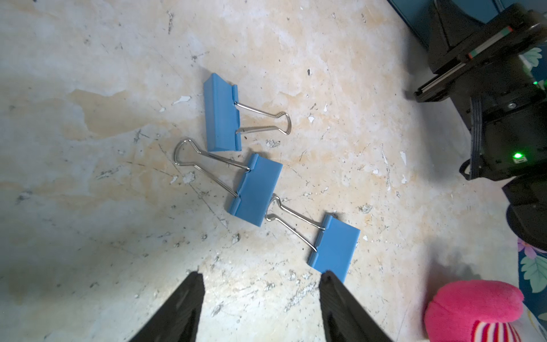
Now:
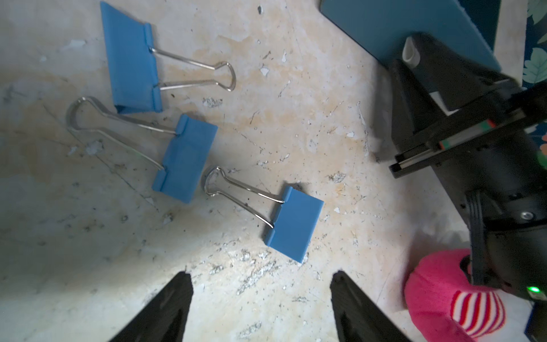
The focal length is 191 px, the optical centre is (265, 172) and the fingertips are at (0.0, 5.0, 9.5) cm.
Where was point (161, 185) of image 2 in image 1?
[236, 210]
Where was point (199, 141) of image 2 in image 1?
[266, 175]
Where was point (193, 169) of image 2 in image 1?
[262, 198]
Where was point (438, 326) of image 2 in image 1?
out of view
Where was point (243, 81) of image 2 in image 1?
[295, 127]
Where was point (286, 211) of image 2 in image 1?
[327, 236]
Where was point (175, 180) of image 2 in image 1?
[247, 207]
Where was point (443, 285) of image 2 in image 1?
[462, 314]
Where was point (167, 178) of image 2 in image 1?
[240, 204]
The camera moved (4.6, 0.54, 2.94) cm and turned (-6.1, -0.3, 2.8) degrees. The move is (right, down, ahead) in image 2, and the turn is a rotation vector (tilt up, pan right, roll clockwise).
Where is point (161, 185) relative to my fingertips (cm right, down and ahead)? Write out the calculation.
In image 1: (236, 210)
Lens distortion: small
Without the rotation = (236, 210) rotated by (6.1, 0.3, -2.8) degrees = (239, 191)
Parallax in x = 239 - 161 = 78 px
Pixels from centre = 239 - 265 = -26 px
Depth = (focal length · move right - pixels from centre · move ahead) / parallax = (191 · 4.6 - (-26) · 2.94) / 78 = (878.6 - (-76.44)) / 78 = 955.04 / 78 = 12.2 cm
Right of the camera = (x - centre x) · depth / focal length = (161 - 265) · 12.2 / 191 = -6.6 cm
Down from the camera = (y - centre y) · depth / focal length = (185 - 172) · 12.2 / 191 = 0.8 cm
Offset = (right, down, depth) - fingertips = (-6.6, 0.8, 12.2) - (0.0, 5.0, 9.5) = (-6.6, -4.2, 2.7) cm
Is that point where the fingertips would close? no
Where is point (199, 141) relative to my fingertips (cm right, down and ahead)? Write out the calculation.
In image 1: (266, 175)
Lens distortion: small
Without the rotation = (266, 175) rotated by (6.1, 0.3, -2.8) degrees = (267, 155)
Parallax in x = 267 - 199 = 68 px
Pixels from centre = 267 - 265 = 2 px
Depth = (focal length · move right - pixels from centre · move ahead) / parallax = (191 · 4.6 - 2 · 2.94) / 68 = (878.6 - 5.88) / 68 = 872.72 / 68 = 12.8 cm
Right of the camera ≈ -4.4 cm
Down from the camera ≈ -1.9 cm
Offset = (right, down, depth) - fingertips = (-4.4, -1.9, 12.8) - (0.0, 5.0, 9.5) = (-4.4, -6.9, 3.3) cm
Is that point where the fingertips would close? no
